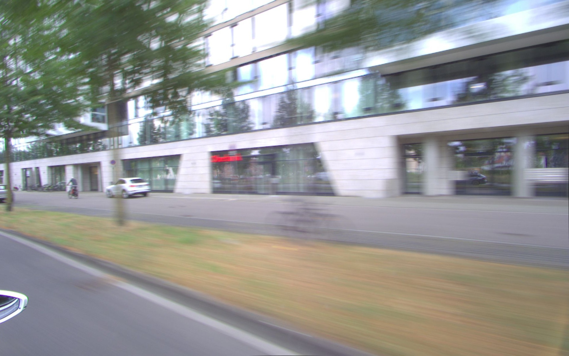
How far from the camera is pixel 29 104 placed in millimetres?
12263

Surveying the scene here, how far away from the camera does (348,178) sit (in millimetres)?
18226

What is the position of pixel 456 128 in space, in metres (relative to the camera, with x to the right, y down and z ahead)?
(8.83, -2.70, 15.00)

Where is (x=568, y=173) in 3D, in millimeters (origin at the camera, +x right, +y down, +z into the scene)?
(13804, -474, 14177)

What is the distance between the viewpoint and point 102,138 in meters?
39.3

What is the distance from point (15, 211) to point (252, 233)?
12997mm

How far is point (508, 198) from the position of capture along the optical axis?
14675mm

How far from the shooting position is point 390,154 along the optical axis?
16.8 metres

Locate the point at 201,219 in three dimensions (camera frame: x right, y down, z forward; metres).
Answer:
(-3.23, 1.34, 11.30)

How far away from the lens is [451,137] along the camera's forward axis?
17.0 m

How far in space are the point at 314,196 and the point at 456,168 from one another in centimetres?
1020

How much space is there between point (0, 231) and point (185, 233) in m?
6.42

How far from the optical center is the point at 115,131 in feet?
27.4

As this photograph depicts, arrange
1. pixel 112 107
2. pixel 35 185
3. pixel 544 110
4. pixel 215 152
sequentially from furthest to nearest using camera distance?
pixel 35 185
pixel 215 152
pixel 544 110
pixel 112 107

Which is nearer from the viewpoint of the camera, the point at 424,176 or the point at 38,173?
the point at 424,176

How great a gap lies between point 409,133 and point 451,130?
6.74ft

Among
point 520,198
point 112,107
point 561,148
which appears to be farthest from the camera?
point 561,148

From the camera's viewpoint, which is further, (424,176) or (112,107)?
(424,176)

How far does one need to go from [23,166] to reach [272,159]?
165 ft

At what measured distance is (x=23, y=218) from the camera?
10.8 metres

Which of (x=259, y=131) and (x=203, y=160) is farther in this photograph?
(x=203, y=160)

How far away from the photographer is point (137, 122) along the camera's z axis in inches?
1227

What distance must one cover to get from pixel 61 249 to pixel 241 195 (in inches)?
629
